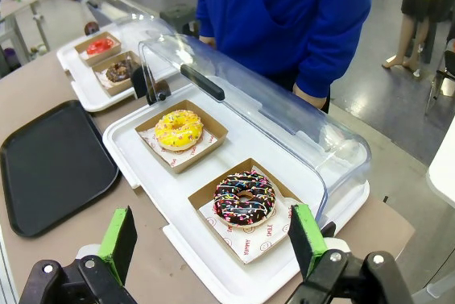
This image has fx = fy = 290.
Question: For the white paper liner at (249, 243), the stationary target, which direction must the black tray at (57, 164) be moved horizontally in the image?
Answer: right

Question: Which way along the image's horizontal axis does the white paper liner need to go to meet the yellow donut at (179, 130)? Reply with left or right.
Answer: left

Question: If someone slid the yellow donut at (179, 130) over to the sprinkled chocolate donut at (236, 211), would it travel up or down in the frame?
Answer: down

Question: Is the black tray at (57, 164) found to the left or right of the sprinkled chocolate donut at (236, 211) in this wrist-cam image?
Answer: left

